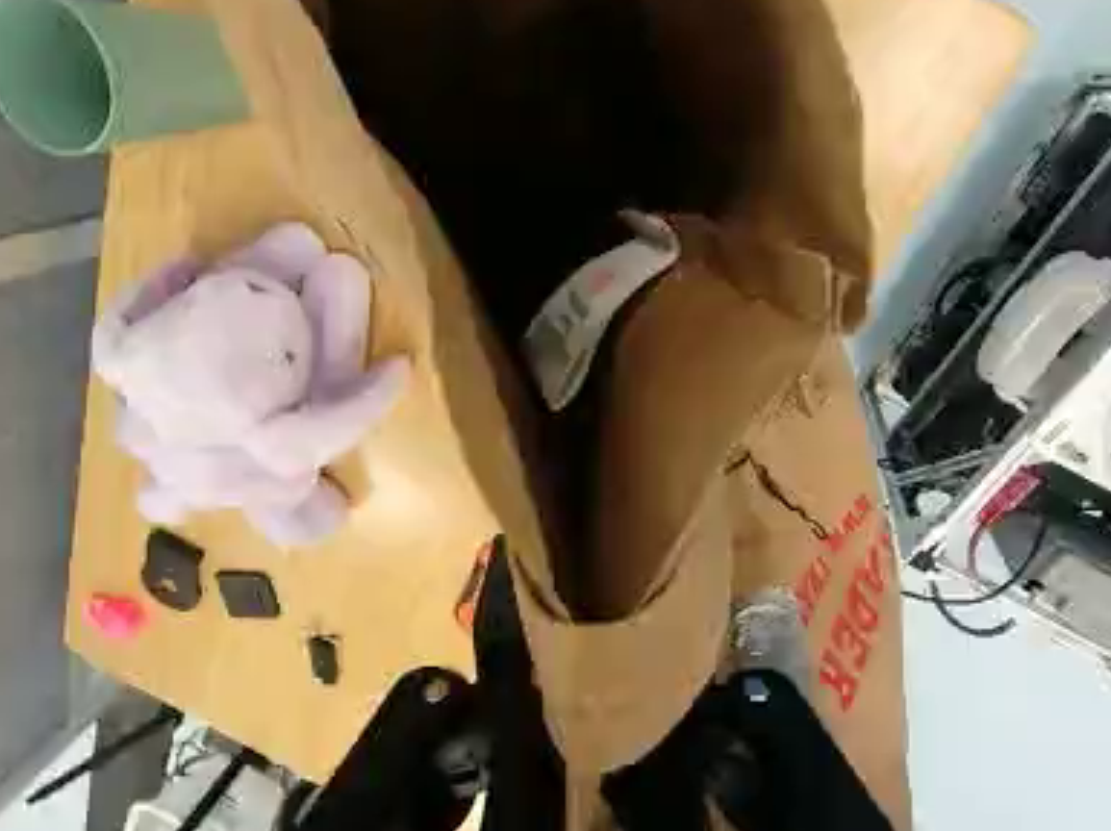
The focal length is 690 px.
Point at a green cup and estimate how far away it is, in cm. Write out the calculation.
Position in the image: (148, 73)
Endpoints: (115, 1), (115, 145)
Span in pixels = 145 - 1 = 144 px
Physical span: about 8.2 cm
Distance from the camera = focal length * physical span / span in pixels = 690 * 8.2 / 144 = 39.3 cm
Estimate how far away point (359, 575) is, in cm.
73.6
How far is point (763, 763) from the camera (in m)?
0.115
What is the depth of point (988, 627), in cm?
138.8
